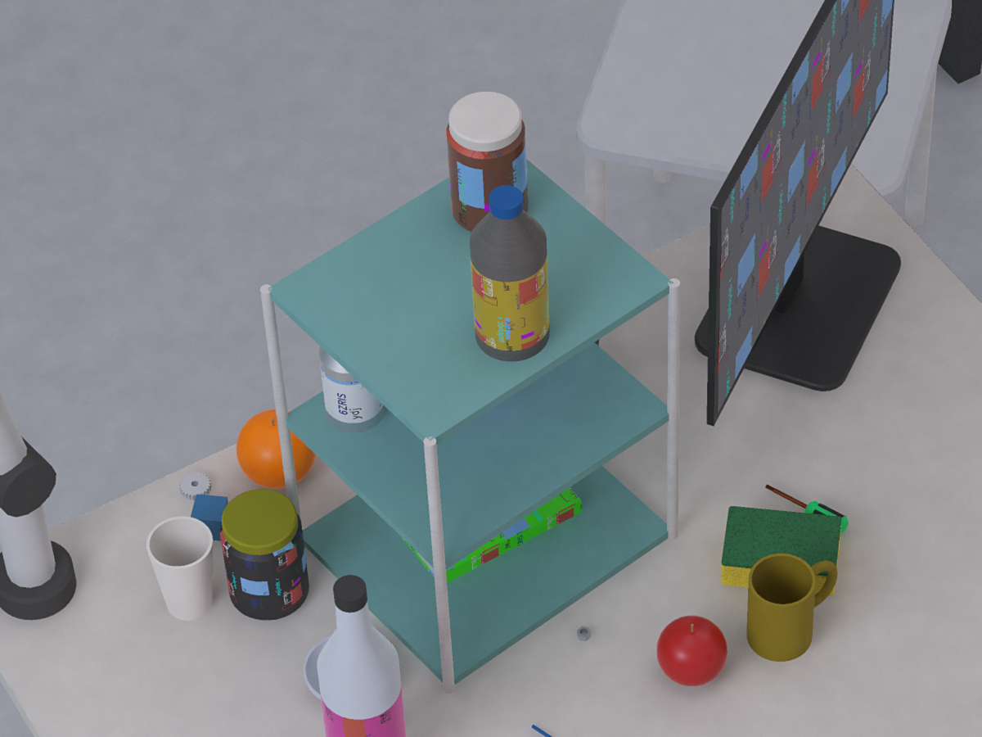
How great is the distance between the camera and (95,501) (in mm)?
4735

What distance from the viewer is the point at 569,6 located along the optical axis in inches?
210.81

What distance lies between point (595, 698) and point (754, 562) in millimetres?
214

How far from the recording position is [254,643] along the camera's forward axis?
3418mm

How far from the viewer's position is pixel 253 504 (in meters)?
3.379

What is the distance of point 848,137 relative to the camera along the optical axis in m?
3.657

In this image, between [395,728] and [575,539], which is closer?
[395,728]

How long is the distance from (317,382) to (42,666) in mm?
1494

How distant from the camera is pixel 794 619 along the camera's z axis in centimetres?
333.0

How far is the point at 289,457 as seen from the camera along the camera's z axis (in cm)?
339.4

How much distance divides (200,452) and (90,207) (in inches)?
20.35

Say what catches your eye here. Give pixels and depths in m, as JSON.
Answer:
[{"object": "bottle", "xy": [359, 671], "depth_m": 3.131}, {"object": "monitor", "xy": [776, 207], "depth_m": 3.445}]

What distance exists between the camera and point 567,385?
132.56 inches

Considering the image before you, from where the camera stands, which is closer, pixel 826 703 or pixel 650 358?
pixel 826 703

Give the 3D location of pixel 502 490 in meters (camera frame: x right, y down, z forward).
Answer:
(0.011, 0.117, 3.283)

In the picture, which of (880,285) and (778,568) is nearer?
(778,568)

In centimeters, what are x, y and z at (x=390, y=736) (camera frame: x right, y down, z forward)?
(-9.4, 34.6, 320.9)

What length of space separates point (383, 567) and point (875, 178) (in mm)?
1245
